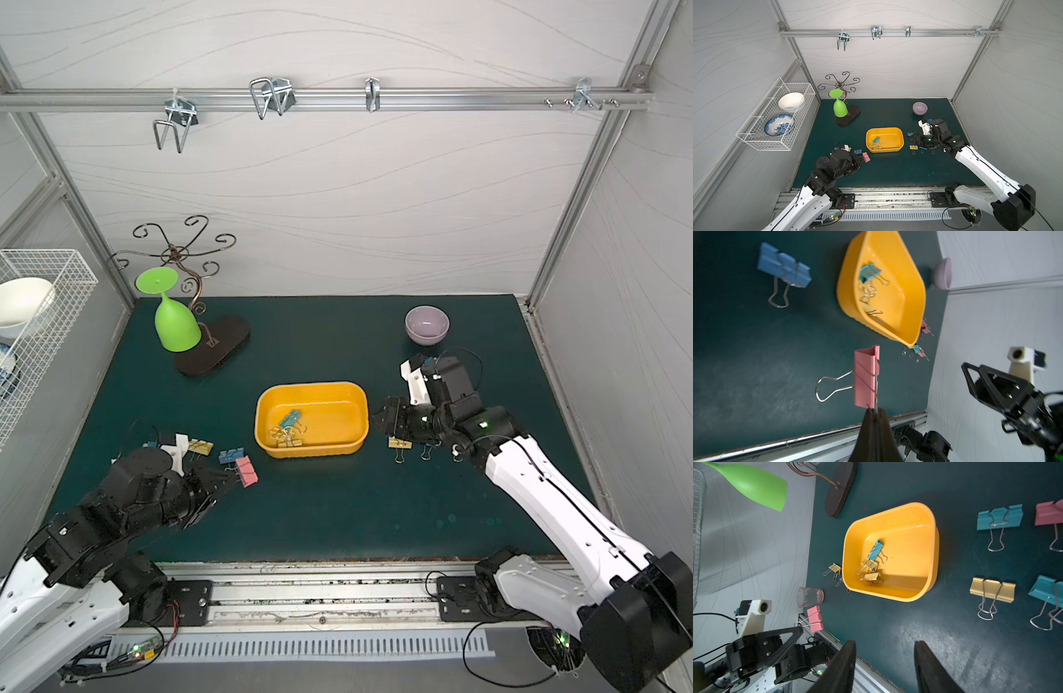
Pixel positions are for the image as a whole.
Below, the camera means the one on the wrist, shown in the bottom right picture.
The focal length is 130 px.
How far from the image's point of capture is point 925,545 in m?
0.274

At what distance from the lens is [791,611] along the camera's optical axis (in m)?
0.661

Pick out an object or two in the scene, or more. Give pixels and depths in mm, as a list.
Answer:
- teal clip (875, 550): 344 mm

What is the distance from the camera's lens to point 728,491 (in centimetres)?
47.2

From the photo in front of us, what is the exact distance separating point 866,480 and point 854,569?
0.275 metres

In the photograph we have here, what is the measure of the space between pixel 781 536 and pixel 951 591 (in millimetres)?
717

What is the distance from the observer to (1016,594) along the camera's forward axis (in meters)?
0.185

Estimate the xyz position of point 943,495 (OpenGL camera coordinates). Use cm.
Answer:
(12.5, 14.8, -26.1)

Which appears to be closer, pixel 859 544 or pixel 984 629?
pixel 984 629

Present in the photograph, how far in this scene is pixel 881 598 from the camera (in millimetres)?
340

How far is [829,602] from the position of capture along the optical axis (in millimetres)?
496

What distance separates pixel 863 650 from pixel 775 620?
52.0cm

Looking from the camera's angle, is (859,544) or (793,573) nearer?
(859,544)

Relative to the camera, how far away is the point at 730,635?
0.528 meters

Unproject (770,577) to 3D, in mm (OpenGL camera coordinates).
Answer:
(-502, -9, -586)

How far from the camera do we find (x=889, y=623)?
1.041 ft

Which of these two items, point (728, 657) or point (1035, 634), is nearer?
point (1035, 634)

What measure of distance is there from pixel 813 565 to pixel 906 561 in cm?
48.8
